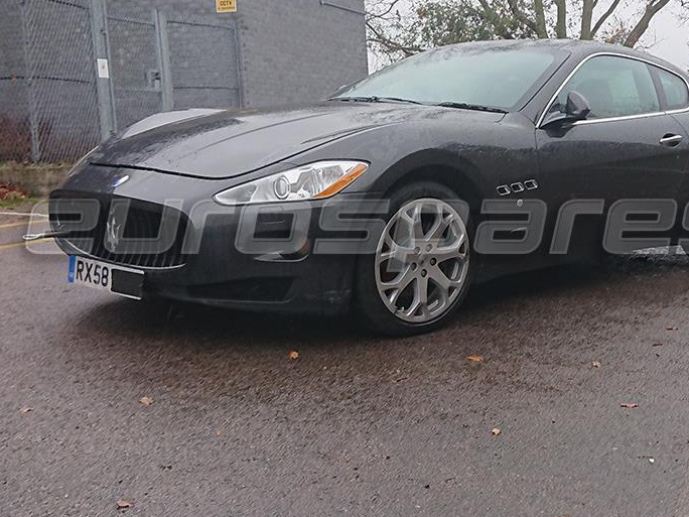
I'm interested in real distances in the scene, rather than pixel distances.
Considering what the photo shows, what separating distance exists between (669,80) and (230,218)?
11.6 feet

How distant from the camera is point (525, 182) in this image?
470cm

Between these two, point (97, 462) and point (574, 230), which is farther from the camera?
point (574, 230)

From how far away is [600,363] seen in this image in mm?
3996

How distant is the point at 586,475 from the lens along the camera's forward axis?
2.84 m

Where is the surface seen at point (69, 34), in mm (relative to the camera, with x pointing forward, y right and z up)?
(11546, -3321, 2701)

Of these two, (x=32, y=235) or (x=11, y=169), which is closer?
(x=32, y=235)

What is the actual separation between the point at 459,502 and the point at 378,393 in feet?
3.14

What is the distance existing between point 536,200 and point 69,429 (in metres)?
2.60

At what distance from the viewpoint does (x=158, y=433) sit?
3180 millimetres

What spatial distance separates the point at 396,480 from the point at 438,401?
0.71 meters

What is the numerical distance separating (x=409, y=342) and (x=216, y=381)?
98 centimetres

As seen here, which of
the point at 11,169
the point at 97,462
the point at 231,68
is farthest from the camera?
the point at 231,68

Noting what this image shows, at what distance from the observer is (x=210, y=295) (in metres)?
3.99

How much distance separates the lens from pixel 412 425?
325 centimetres

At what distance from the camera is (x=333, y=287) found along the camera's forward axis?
13.3ft

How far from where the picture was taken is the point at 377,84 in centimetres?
561

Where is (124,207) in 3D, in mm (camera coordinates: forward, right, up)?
(4117, -943, 222)

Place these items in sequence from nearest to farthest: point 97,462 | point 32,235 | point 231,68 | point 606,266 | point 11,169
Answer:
point 97,462, point 606,266, point 32,235, point 11,169, point 231,68

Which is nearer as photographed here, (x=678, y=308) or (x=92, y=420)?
(x=92, y=420)

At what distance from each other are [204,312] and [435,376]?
4.72 ft

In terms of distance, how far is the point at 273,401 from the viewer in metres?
3.50

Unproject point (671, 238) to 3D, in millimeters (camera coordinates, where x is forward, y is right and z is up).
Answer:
(5887, 2058, 126)
